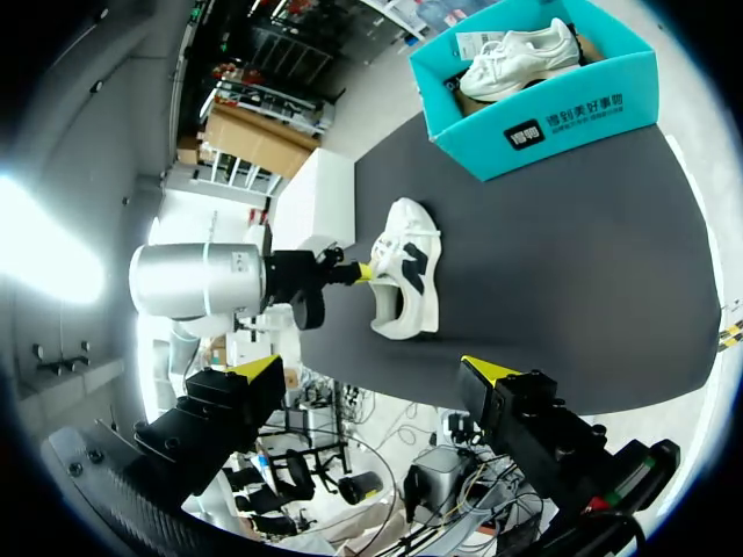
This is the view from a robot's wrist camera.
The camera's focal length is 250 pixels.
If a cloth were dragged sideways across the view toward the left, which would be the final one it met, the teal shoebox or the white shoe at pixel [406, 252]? The white shoe.
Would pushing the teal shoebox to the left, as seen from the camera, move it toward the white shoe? Yes.
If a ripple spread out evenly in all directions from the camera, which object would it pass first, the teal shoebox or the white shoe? The teal shoebox.
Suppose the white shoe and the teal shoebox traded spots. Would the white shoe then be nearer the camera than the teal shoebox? Yes.
